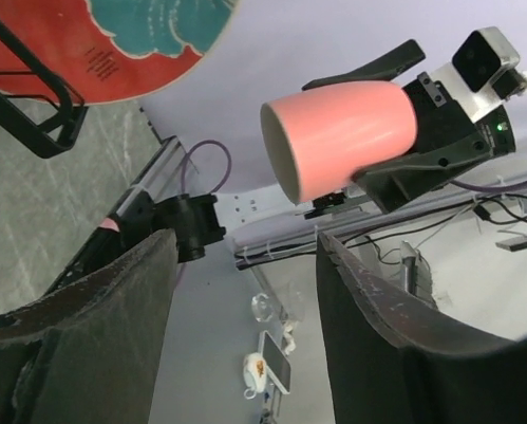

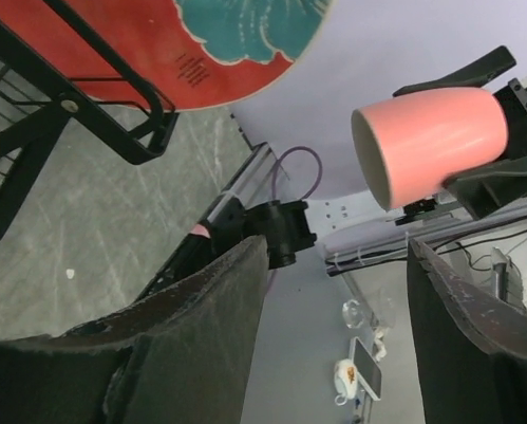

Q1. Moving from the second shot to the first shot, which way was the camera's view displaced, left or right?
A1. right

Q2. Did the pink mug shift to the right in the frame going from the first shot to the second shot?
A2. yes

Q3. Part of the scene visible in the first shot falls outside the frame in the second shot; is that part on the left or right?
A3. right

